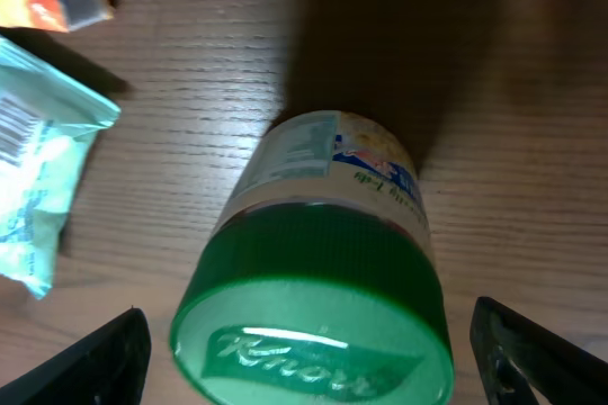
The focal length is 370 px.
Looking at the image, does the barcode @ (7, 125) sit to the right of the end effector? nope
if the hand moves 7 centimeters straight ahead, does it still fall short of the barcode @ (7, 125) nope
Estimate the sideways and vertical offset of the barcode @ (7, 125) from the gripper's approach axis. left 10.5 centimeters, up 4.2 centimeters
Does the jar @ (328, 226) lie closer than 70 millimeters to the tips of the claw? yep
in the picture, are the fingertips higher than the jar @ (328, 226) nope
